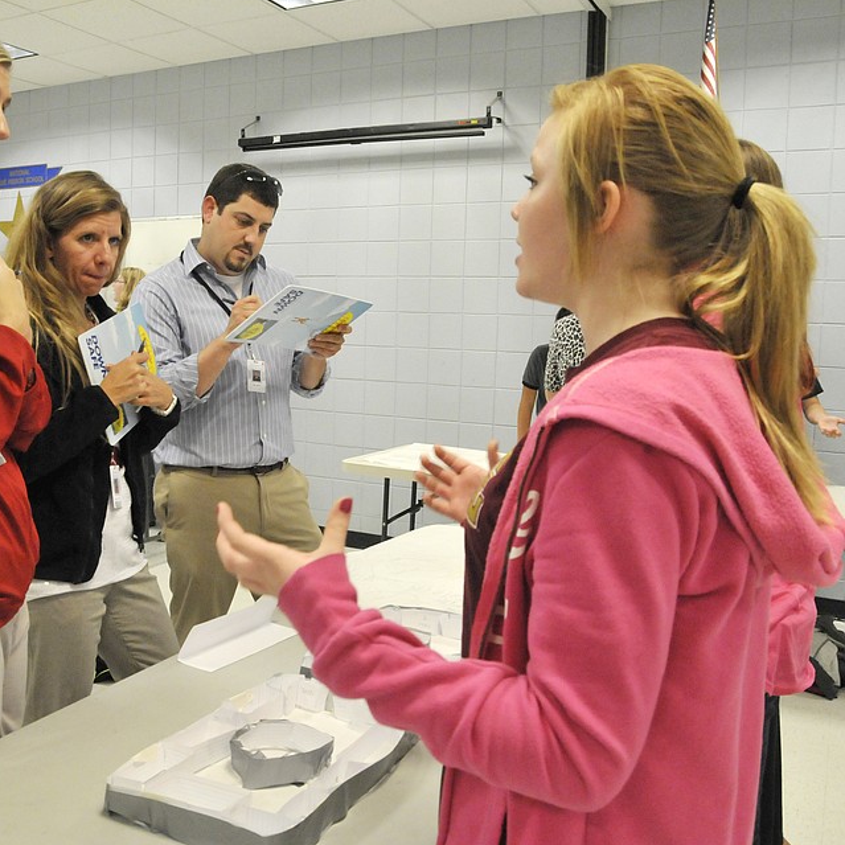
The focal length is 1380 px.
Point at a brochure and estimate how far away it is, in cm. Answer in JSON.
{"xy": [299, 318], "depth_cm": 299.9}
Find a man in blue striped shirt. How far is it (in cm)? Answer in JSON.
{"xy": [228, 393], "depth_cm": 323.8}
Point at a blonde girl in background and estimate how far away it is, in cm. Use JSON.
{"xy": [82, 456], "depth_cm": 247.8}
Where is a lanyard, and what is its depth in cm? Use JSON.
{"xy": [214, 292], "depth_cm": 329.7}
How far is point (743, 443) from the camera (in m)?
1.547
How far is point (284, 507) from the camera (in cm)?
328.1
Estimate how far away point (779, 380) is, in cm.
160.9
